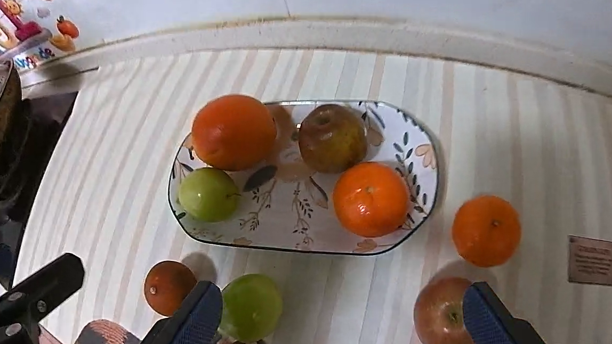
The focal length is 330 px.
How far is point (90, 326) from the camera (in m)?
0.30
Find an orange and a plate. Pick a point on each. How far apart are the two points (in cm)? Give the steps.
Orange: at (371, 197), depth: about 26.1 cm
Plate: at (285, 211), depth: about 32.1 cm
Gap across the image: about 8.0 cm
Depth gap = 32.1 - 26.1 = 6.0 cm
Distance = sqrt(gap across the image^2 + depth gap^2) = sqrt(8.0^2 + 6.0^2) = 10.0 cm
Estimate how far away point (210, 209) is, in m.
0.29
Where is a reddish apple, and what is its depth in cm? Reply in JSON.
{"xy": [439, 325], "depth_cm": 22.2}
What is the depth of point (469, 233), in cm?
25.9
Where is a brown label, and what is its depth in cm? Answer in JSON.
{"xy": [593, 260], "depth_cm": 26.7}
